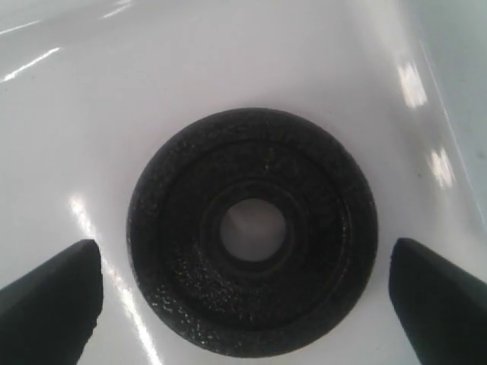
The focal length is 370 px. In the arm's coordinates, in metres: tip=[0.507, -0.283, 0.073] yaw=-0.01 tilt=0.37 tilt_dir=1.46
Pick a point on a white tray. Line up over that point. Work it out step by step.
White tray: at (152, 91)
Spot straight below the gripper: (243, 246)
Offset right in the picture ~ -0.040 m
Offset up in the picture ~ 0.064 m
Picture right, in the arm's axes = (cos(yaw), sin(yaw)) = (cos(-0.01), sin(-0.01)) = (1.000, -0.010)
Picture up, in the arm's axes = (-sin(yaw), cos(yaw)) = (0.010, 1.000)
Move = offset right * picture right + offset up * picture up = -0.040 * (1.000, -0.010) + 0.064 * (0.010, 1.000) = (-0.039, 0.064) m
Goal = tip + move = (0.507, -0.283) + (-0.039, 0.064) = (0.468, -0.219) m
Distance to move = sqrt((-0.039)**2 + 0.064**2) = 0.075 m
Already lined up (within 0.02 m)? 0.075 >= 0.02, so no
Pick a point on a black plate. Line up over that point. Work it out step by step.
Black plate: at (253, 232)
Spot straight below the gripper: (243, 246)
Offset right in the picture ~ 0.004 m
Offset up in the picture ~ 0.005 m
Picture right, in the arm's axes = (cos(yaw), sin(yaw)) = (cos(-0.01), sin(-0.01)) = (1.000, -0.010)
Picture up, in the arm's axes = (-sin(yaw), cos(yaw)) = (0.010, 1.000)
Move = offset right * picture right + offset up * picture up = 0.004 * (1.000, -0.010) + 0.005 * (0.010, 1.000) = (0.004, 0.005) m
Goal = tip + move = (0.507, -0.283) + (0.004, 0.005) = (0.511, -0.278) m
Distance to move = sqrt(0.004**2 + 0.005**2) = 0.006 m
Already lined up (within 0.02 m)? 0.006 < 0.02, so yes
